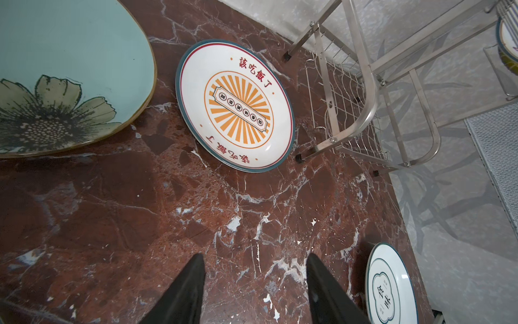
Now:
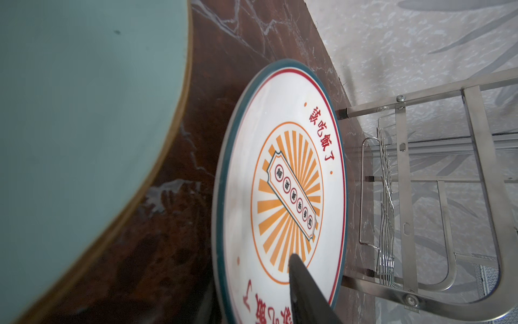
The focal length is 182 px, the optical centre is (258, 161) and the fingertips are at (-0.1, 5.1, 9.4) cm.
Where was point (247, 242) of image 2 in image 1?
[207, 123]
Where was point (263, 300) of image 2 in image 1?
[224, 146]
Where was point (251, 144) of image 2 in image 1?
[195, 84]
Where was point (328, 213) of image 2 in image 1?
[277, 117]
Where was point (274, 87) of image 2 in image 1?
[199, 56]
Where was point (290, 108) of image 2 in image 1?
[219, 64]
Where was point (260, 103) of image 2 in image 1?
[193, 66]
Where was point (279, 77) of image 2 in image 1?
[199, 51]
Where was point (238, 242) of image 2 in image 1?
[200, 120]
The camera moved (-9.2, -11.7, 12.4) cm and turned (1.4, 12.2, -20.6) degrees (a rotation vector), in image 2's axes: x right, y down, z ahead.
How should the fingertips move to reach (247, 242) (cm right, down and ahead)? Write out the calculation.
In image 1: (207, 123)
Lens distortion: small
Corrected for the turn = (207, 123) rotated by (-1.4, -12.2, 20.6) degrees = (181, 101)
Parallax in y = 101 - 242 = -141 px
Pixels from centre = 101 - 161 = -60 px
Depth = (focal length * move down - pixels from centre * move ahead) / parallax = (182 * (-11.7) - (-60) * 12.4) / (-141) = (-2129.4 - (-744)) / (-141) = -1385.4 / (-141) = 9.8 cm
Right of the camera ~ -0.6 cm
Down from the camera ~ 4.1 cm
Offset = (right, down, depth) - fingertips = (-0.6, 4.1, 9.8) - (-0.1, 5.1, 9.4) = (-0.5, -1.0, 0.4) cm
Between the fingers? maybe
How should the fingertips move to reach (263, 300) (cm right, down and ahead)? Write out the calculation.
In image 1: (224, 146)
Lens distortion: small
Corrected for the turn = (224, 146) rotated by (-1.4, -12.2, 20.6) degrees = (190, 131)
Parallax in y = 131 - 300 = -169 px
Pixels from centre = 131 - 161 = -30 px
Depth = (focal length * move down - pixels from centre * move ahead) / parallax = (182 * (-11.7) - (-30) * 12.4) / (-169) = (-2129.4 - (-372)) / (-169) = -1757.4 / (-169) = 10.4 cm
Right of the camera ~ 0.3 cm
Down from the camera ~ 7.4 cm
Offset = (right, down, depth) - fingertips = (0.3, 7.4, 10.4) - (-0.1, 5.1, 9.4) = (0.4, 2.3, 1.0) cm
Between the fingers? no
